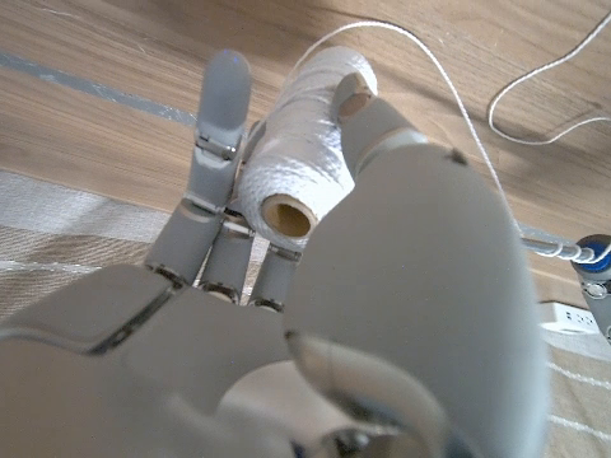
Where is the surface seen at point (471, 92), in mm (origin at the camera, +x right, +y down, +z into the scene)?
(128, -98, 229)

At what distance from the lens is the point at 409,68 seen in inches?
8.48

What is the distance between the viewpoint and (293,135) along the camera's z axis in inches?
4.24

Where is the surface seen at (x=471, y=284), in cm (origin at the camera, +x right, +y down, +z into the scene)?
(2.8, 0.9, 5.0)

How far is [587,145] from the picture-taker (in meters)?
0.27

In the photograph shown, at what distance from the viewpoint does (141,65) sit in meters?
0.23

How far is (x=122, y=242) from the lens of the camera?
0.43 metres

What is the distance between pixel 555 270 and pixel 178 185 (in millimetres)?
641

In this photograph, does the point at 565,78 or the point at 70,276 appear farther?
the point at 70,276

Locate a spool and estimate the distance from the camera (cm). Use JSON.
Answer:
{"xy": [295, 134], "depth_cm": 10.8}

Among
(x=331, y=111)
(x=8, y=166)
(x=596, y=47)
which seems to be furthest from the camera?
(x=8, y=166)

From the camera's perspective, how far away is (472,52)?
202mm

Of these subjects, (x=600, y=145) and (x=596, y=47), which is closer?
(x=596, y=47)

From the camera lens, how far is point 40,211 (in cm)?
40.7

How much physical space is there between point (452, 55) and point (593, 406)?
0.89m

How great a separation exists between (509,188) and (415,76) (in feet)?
0.63

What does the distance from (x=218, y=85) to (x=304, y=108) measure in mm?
37

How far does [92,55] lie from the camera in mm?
228
